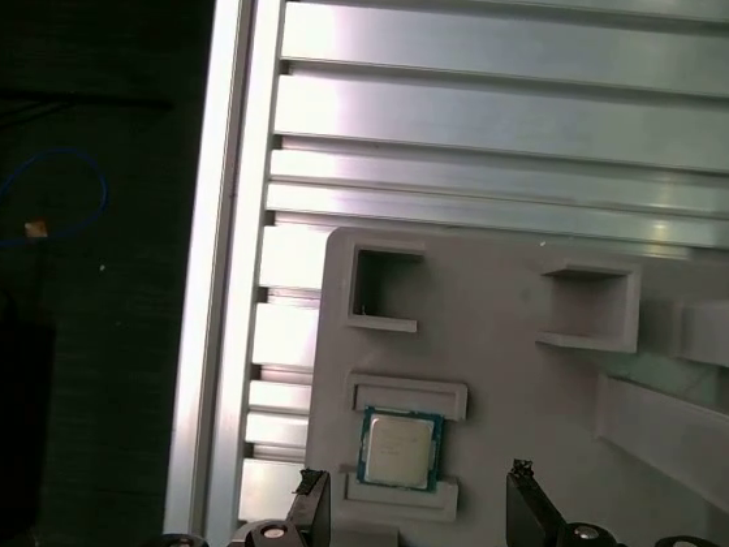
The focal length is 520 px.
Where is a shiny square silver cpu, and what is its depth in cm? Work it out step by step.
Location: (400, 451)
Edges: (361, 445), (439, 454)
Apparent size = sqrt((439 - 361)^2 + (454 - 445)^2) = 79 px
Physical size ≈ 3.7 cm
Distance from the camera = focal length * physical size / apparent size = 520 * 3.7 / 79 = 24.4 cm
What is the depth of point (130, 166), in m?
1.136
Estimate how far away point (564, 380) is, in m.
0.255
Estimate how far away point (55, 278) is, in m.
1.125
